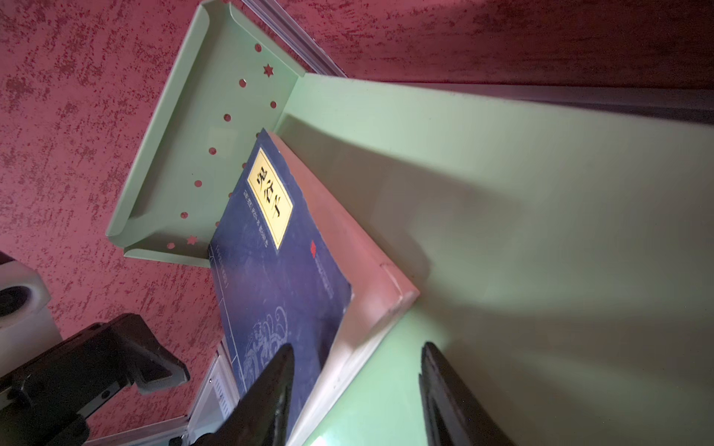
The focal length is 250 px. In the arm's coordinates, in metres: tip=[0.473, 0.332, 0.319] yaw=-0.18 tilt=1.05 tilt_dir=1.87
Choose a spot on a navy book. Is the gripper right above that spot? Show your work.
Navy book: at (283, 290)
Going straight down, the gripper lands at: (393, 356)
Offset right in the picture ≈ -0.057 m
Offset up in the picture ≈ 0.030 m
Picture right, in the arm's axes = (cos(yaw), sin(yaw)) = (cos(-0.18), sin(-0.18)) = (0.984, -0.179)
Picture up, in the arm's axes = (-sin(yaw), cos(yaw)) = (0.179, 0.984)
Move = offset right × picture right + offset up × picture up = -0.057 × (0.984, -0.179) + 0.030 × (0.179, 0.984) = (-0.051, 0.040) m
New position = tip + move = (0.473, 0.332) + (-0.051, 0.040) = (0.422, 0.372) m
Distance to move = √((-0.051)² + 0.040²) = 0.065 m
Lined up (within 0.02 m)? 0.065 ≥ 0.02, so no
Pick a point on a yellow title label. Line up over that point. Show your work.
Yellow title label: at (266, 184)
Going straight down, the gripper lands at: (393, 356)
Offset right in the picture ≈ -0.090 m
Offset up in the picture ≈ 0.108 m
Picture right, in the arm's axes = (cos(yaw), sin(yaw)) = (cos(-0.18), sin(-0.18)) = (0.984, -0.179)
Picture up, in the arm's axes = (-sin(yaw), cos(yaw)) = (0.179, 0.984)
Move = offset right × picture right + offset up × picture up = -0.090 × (0.984, -0.179) + 0.108 × (0.179, 0.984) = (-0.069, 0.122) m
New position = tip + move = (0.473, 0.332) + (-0.069, 0.122) = (0.404, 0.454) m
Distance to move = √((-0.069)² + 0.122²) = 0.140 m
Lined up already (within 0.02 m)? 0.140 ≥ 0.02, so no
